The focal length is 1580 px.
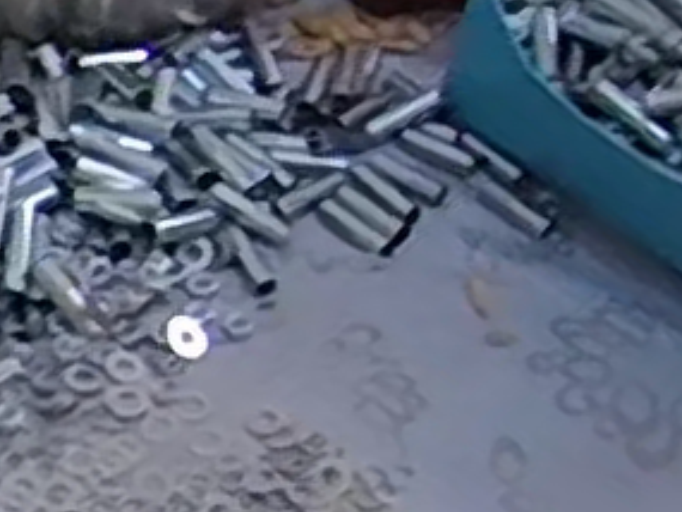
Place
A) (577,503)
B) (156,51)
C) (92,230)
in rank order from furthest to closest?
(156,51), (92,230), (577,503)

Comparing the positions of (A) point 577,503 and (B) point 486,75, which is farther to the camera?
(B) point 486,75

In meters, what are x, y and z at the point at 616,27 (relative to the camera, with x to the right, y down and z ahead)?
(0.119, -0.099, 0.689)

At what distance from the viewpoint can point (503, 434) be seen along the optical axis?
2.097 feet

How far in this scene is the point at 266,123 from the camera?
0.756 m

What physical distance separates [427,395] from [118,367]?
0.421ft

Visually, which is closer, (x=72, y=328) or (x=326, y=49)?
(x=72, y=328)

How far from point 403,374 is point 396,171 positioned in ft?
0.413

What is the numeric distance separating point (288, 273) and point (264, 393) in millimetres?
72

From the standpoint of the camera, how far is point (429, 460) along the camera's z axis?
2.060 feet

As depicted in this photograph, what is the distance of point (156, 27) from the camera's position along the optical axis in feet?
2.552

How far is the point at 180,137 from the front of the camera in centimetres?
72.4

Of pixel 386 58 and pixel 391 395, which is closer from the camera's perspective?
pixel 391 395

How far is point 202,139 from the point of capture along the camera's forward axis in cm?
72.7

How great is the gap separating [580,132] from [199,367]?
187 mm

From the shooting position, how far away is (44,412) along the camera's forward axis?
2.073 feet

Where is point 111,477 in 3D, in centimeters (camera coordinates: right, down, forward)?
(-8.9, 8.6, 61.0)

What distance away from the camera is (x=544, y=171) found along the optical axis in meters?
0.727

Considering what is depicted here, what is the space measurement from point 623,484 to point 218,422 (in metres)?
0.162

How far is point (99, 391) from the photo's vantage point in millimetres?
641

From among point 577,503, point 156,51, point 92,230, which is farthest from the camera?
point 156,51

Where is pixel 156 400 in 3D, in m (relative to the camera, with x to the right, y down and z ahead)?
(-0.075, 0.059, 0.641)

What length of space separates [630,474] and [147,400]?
0.643ft
